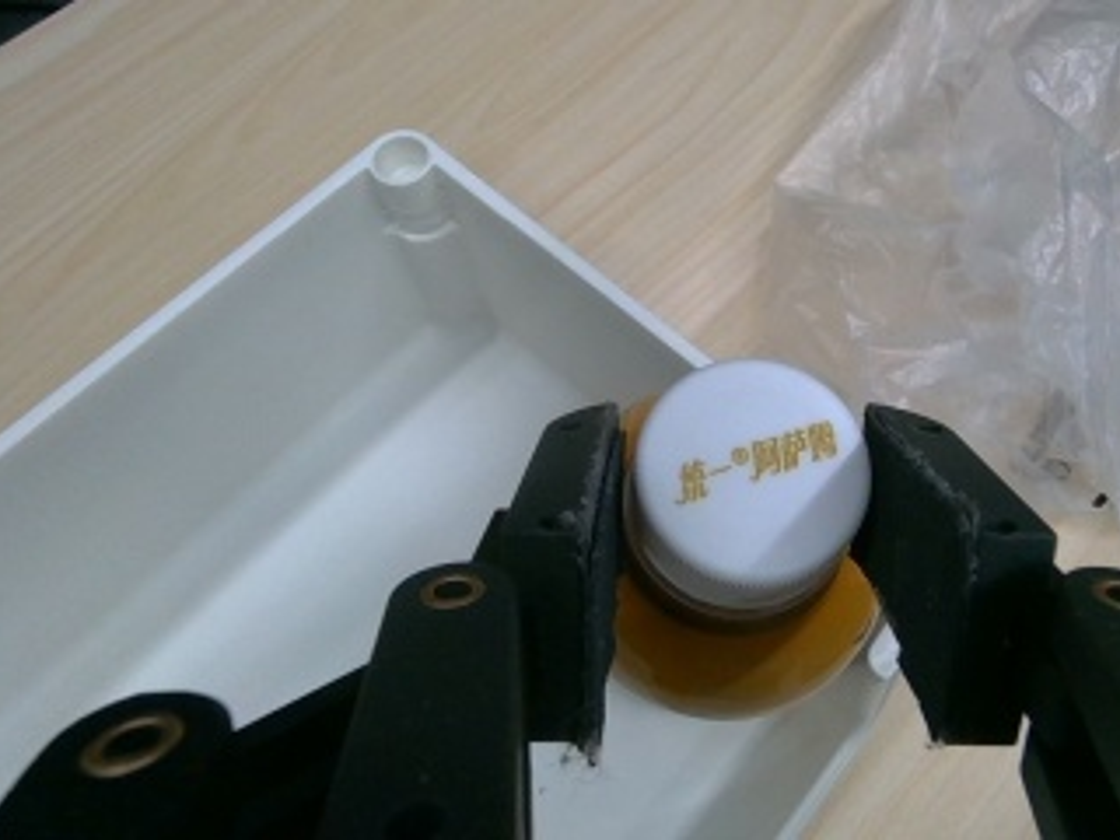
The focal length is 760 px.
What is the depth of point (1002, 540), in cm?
7.0
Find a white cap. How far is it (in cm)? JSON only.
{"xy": [750, 484], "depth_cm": 8.7}
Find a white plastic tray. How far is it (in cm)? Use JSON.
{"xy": [274, 460], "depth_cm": 25.5}
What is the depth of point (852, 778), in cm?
23.1
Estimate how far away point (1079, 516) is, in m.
0.26
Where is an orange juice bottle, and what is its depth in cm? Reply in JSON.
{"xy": [743, 621], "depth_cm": 9.3}
